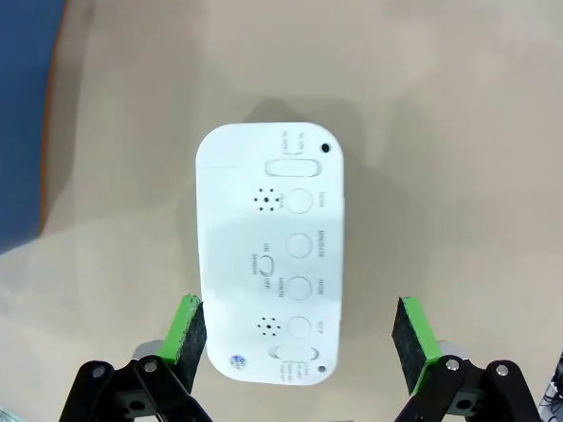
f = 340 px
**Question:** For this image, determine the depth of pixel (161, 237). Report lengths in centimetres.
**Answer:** 21.8cm

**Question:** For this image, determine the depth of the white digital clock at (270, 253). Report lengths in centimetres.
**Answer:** 16.1cm

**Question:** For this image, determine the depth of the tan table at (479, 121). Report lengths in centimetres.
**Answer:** 18.3cm

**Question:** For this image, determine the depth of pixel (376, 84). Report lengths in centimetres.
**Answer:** 18.9cm

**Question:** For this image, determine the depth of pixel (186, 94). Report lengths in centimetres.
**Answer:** 20.4cm

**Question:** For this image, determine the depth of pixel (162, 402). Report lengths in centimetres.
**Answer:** 7.9cm

